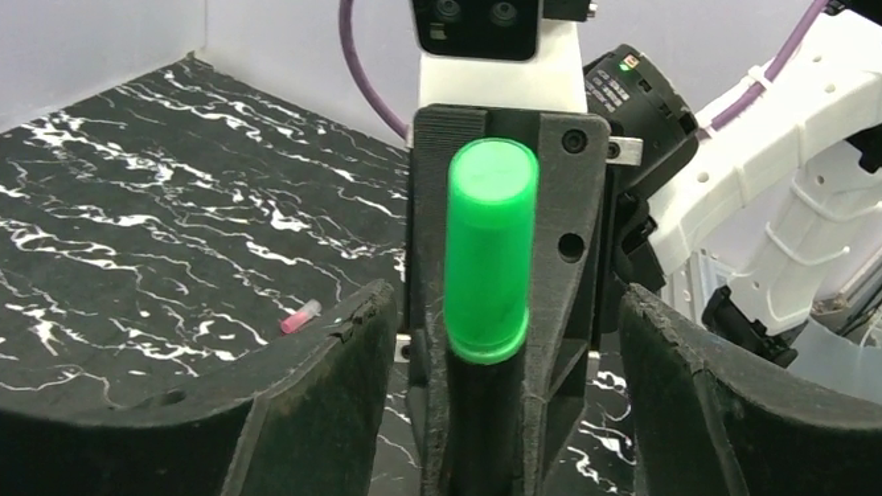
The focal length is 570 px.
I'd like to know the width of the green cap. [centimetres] 1.4
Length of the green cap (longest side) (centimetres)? 4.0
